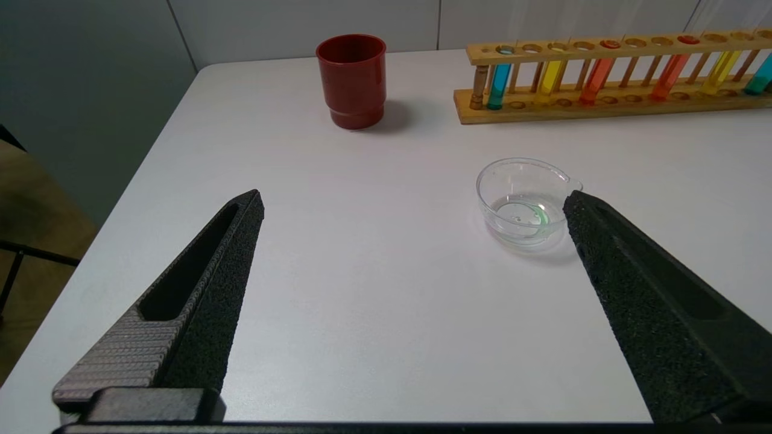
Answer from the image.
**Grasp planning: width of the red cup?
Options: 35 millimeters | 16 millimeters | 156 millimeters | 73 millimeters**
73 millimeters

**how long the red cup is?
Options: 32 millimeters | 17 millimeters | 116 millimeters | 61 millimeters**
116 millimeters

